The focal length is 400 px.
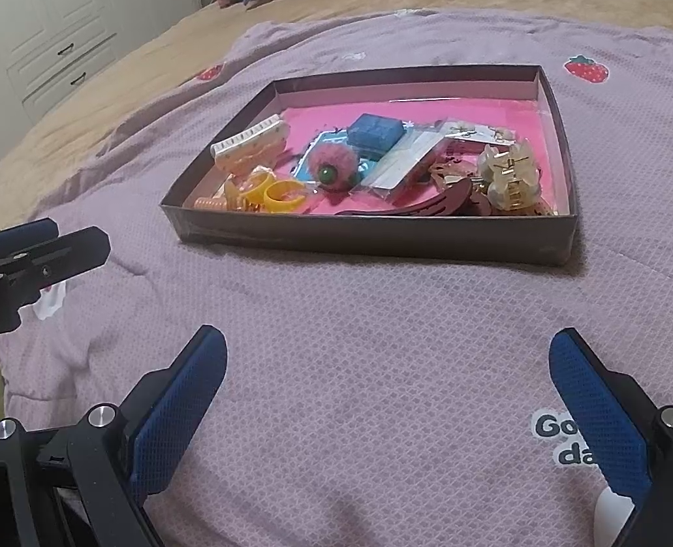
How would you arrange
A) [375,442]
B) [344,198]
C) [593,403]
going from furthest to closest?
[344,198]
[375,442]
[593,403]

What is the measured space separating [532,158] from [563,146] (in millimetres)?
51

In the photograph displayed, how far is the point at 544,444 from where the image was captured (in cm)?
15.7

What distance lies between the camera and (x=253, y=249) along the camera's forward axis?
0.967ft

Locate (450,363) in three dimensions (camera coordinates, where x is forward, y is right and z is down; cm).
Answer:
(19.9, 5.8, 4.8)

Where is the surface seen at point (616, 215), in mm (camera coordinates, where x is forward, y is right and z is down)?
(222, 189, -35)

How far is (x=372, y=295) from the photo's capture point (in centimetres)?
23.9

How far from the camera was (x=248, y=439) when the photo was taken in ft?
0.66

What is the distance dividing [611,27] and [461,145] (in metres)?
0.45

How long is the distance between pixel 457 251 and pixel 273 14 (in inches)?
41.73

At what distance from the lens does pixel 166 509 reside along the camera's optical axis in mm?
183

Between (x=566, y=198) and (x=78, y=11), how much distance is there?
2.62m

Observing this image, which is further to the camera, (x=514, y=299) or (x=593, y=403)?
(x=514, y=299)

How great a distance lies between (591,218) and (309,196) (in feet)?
0.70

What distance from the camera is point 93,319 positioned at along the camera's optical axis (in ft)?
0.96

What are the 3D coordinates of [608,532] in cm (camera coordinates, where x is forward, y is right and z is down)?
(11.8, 11.1, 12.1)

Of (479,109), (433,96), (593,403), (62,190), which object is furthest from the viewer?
(62,190)

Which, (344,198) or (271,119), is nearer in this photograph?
(344,198)

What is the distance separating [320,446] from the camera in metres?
0.19

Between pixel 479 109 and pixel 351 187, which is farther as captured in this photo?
pixel 479 109

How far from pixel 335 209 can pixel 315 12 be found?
80.8cm

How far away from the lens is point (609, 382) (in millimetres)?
75

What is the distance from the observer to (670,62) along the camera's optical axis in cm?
32.8
